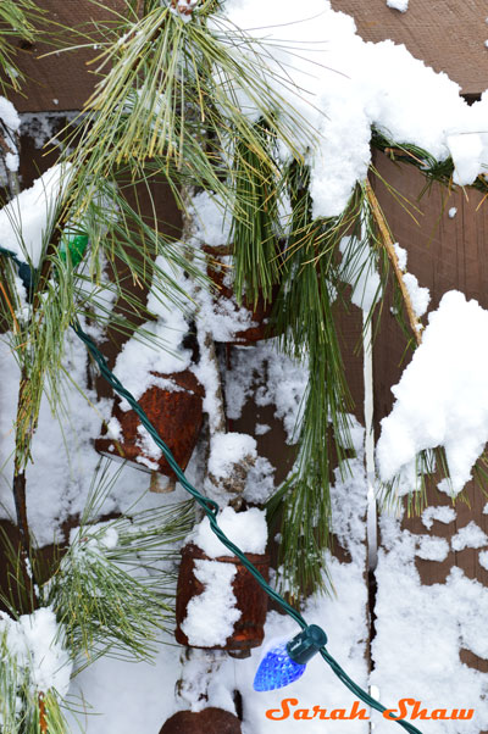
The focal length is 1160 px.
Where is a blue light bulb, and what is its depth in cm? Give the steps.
Pixel: (288, 660)
Edge pixels: (254, 689), (322, 629)
Apparent size = √((322 − 254)² + (689 − 629)²) = 91 px
True size ≈ 5.7 cm
Distance from the camera = focal length × true size / apparent size = 1160 × 5.7 / 91 = 72.7 cm
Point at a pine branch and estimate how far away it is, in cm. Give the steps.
Pixel: (394, 262)
Edge pixels: (366, 179), (421, 342)
Apparent size = √((421 − 366)² + (342 − 179)²) = 172 px
True size ≈ 10.7 cm
Distance from the camera = focal length × true size / apparent size = 1160 × 10.7 / 172 = 72.2 cm
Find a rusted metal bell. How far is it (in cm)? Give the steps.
Pixel: (242, 594)
Edge pixels: (182, 549), (262, 638)
Apparent size = √((262 − 182)² + (638 − 549)²) = 120 px
True size ≈ 7.9 cm
Distance from the camera = focal length × true size / apparent size = 1160 × 7.9 / 120 = 76.4 cm
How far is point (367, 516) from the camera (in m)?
0.860
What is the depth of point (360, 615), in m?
0.852
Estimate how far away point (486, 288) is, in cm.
84.1
